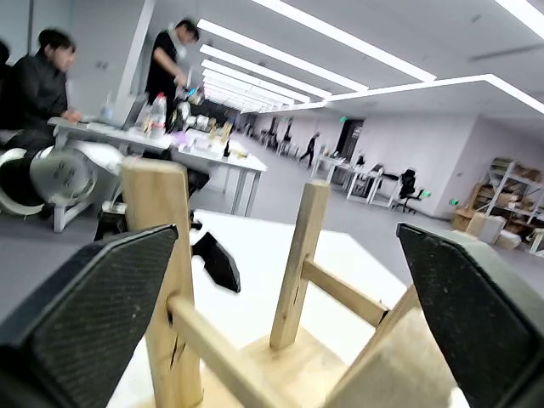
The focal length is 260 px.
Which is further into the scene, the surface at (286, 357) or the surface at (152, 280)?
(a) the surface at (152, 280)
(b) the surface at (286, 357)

b

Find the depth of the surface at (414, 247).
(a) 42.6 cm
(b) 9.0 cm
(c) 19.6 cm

b

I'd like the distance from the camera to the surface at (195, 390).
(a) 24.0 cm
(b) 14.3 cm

a

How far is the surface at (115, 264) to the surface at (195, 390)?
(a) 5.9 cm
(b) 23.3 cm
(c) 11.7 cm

b

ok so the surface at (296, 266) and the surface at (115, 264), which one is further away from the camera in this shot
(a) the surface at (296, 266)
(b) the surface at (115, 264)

a

